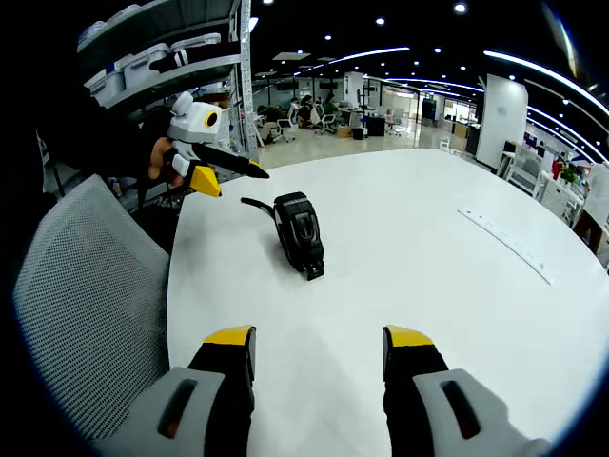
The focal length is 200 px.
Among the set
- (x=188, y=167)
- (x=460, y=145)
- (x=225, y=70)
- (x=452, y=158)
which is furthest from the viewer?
(x=460, y=145)

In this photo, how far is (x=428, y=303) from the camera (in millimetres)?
212

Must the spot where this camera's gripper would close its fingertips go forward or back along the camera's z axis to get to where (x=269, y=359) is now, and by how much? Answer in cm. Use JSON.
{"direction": "forward", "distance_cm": 4.8}

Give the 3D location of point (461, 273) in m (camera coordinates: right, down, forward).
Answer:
(0.226, 0.059, 0.240)

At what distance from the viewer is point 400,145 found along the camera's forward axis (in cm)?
372.4

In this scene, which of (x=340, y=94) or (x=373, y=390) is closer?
(x=373, y=390)

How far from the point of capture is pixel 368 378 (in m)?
0.152

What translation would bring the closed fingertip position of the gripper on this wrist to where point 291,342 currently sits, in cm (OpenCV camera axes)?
(-2.5, 5.1, 6.4)

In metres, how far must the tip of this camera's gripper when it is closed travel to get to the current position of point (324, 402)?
0.092

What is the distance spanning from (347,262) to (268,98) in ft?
20.795

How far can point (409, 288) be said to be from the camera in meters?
0.233

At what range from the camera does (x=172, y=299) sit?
22.9 centimetres

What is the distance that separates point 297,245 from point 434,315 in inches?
7.62

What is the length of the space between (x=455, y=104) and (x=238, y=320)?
705.6 centimetres

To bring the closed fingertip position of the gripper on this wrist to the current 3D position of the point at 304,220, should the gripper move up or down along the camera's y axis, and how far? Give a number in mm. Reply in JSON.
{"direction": "up", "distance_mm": 79}

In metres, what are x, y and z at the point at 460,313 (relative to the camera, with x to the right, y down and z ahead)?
(0.188, 0.100, 0.190)

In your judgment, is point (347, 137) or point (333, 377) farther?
point (347, 137)

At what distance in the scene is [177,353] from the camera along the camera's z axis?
0.544ft

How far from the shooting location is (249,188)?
0.497 m

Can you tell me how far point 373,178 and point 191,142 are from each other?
0.448 metres

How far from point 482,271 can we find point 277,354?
32.3cm

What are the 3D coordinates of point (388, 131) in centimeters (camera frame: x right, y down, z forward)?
(196.4, -261.1, 440.5)

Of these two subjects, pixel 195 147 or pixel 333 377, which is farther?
pixel 195 147

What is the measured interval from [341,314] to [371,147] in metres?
3.977

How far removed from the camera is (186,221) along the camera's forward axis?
393mm

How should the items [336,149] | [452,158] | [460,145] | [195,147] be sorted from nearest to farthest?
1. [195,147]
2. [452,158]
3. [336,149]
4. [460,145]

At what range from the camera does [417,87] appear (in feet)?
15.081
